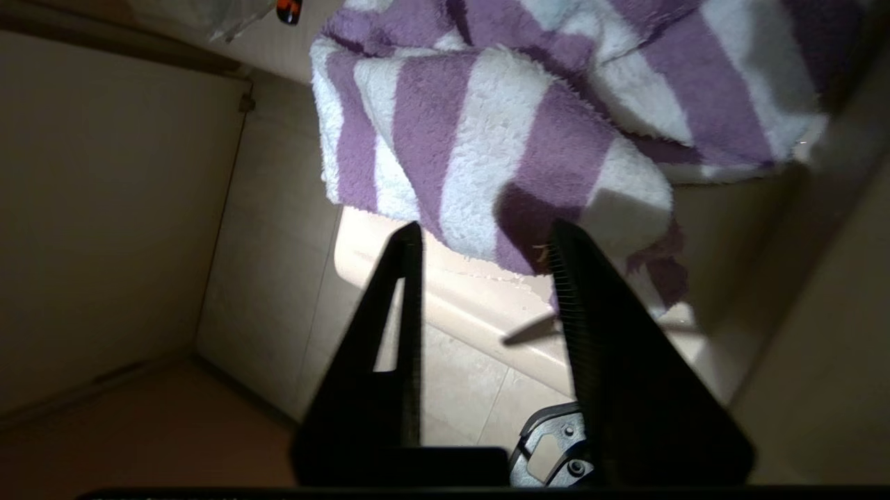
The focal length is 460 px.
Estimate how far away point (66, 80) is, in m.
1.046
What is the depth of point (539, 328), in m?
0.245
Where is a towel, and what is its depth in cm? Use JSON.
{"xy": [528, 126], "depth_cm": 15.6}
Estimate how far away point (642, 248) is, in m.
0.152
